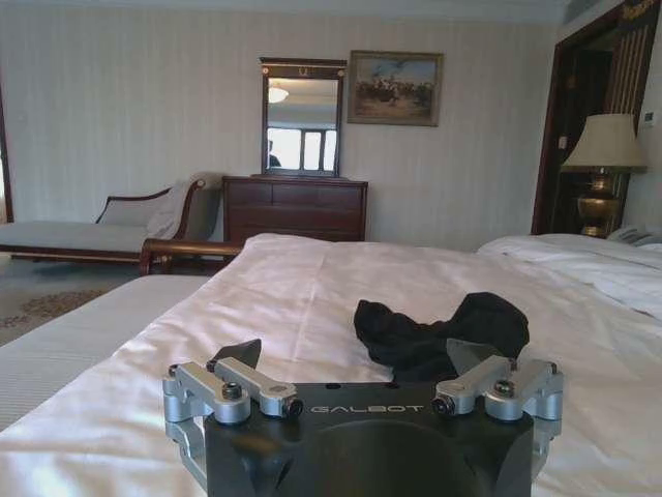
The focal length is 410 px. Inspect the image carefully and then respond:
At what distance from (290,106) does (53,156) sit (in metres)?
2.230

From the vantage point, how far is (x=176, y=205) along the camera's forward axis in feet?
10.257

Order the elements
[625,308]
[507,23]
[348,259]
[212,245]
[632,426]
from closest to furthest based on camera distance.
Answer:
[632,426] < [625,308] < [348,259] < [212,245] < [507,23]

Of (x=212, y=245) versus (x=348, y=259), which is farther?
(x=212, y=245)

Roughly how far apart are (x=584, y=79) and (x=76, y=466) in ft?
13.287

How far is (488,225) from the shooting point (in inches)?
147.95

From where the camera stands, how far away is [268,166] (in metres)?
3.652

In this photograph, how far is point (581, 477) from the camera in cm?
40.3

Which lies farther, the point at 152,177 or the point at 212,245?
the point at 152,177

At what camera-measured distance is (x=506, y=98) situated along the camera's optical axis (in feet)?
11.682

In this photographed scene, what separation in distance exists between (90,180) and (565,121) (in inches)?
166.67

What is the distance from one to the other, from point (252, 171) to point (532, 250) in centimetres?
272.7

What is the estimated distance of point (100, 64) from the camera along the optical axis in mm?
3552

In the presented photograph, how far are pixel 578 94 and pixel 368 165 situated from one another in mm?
1814

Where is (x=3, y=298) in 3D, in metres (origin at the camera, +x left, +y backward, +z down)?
(2.224, -2.728, 0.297)

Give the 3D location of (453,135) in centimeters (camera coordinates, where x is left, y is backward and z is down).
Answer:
(-107.5, -362.2, -106.5)

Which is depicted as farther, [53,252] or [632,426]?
[53,252]

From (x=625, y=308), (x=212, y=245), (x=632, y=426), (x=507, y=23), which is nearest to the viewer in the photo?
(x=632, y=426)

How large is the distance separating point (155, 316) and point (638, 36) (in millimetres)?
3081

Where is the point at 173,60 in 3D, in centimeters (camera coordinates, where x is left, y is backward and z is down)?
(139.7, -353.9, -169.8)

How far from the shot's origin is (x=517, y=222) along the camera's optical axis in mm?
3745

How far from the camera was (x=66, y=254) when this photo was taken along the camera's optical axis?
10.165 feet

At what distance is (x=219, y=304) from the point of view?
0.838 meters
